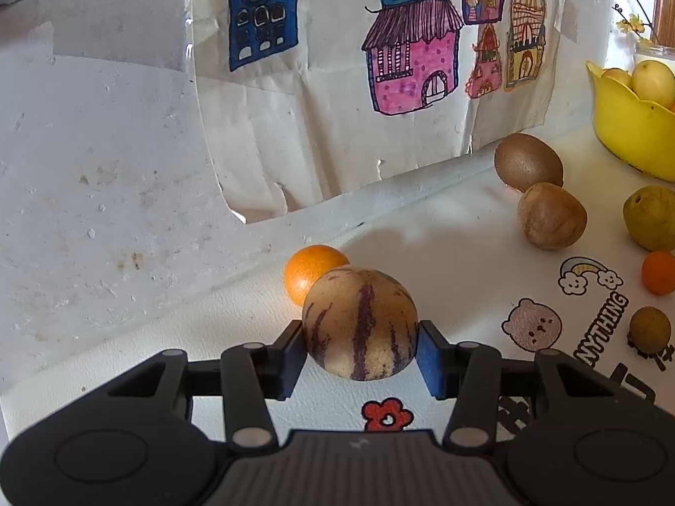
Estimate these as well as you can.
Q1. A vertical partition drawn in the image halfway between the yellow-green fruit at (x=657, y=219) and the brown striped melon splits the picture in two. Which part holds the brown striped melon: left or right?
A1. left

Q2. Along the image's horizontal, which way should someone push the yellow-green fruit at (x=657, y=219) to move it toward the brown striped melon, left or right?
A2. left

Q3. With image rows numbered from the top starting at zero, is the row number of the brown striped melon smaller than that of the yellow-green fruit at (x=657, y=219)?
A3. no

